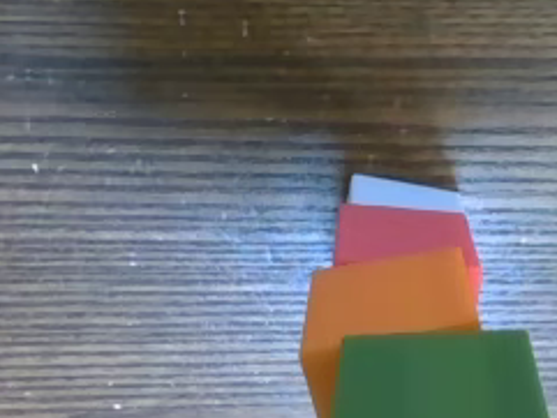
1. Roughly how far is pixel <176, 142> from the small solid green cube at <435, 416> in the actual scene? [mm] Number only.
108
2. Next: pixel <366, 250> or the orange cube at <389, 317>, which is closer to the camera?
orange cube at <389, 317>
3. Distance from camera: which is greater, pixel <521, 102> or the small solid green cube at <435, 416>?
pixel <521, 102>
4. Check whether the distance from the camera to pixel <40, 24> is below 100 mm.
no
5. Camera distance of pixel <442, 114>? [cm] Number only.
17.1
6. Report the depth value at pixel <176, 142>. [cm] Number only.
18.0
